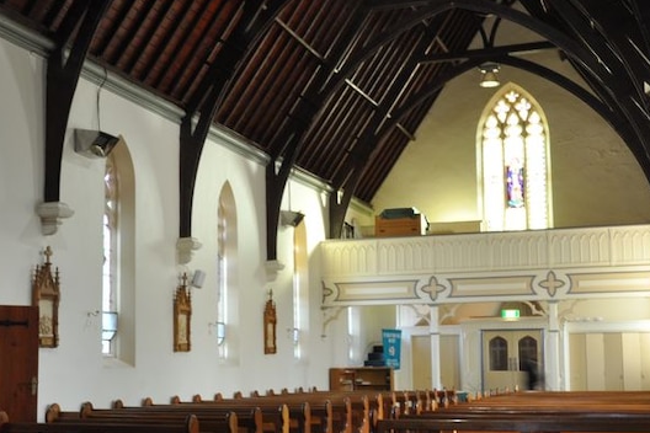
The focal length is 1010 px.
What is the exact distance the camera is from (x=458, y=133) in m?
22.9

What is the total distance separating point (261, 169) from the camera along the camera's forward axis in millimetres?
17442

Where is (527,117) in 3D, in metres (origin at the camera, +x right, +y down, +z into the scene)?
(4.47, -2.19, 22.62)

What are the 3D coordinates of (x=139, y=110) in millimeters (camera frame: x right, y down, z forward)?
(-2441, -1402, 13311)

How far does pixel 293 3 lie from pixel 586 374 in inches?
414

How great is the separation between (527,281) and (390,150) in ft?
17.8

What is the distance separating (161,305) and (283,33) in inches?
189

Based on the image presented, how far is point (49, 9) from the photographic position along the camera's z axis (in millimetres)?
11120

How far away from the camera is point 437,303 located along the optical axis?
18724 mm

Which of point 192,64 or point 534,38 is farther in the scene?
point 534,38

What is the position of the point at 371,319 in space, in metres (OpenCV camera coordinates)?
(1.09, 2.44, 23.97)

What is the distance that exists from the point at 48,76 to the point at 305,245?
28.7 feet

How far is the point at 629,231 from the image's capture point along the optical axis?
17.6 metres

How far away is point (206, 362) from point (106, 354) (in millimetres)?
2457

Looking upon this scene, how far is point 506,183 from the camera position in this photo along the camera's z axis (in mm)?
22606

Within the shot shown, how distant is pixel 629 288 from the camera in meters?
17.5

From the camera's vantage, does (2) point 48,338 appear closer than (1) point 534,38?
Yes

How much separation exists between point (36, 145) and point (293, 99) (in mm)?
6830

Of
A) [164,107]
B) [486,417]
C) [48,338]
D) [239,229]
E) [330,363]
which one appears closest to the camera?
[486,417]

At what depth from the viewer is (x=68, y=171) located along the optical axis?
37.7ft

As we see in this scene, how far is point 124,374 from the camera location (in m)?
12.4

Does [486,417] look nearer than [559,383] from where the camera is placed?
Yes

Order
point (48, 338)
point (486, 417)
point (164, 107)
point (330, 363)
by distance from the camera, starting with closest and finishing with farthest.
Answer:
point (486, 417) → point (48, 338) → point (164, 107) → point (330, 363)
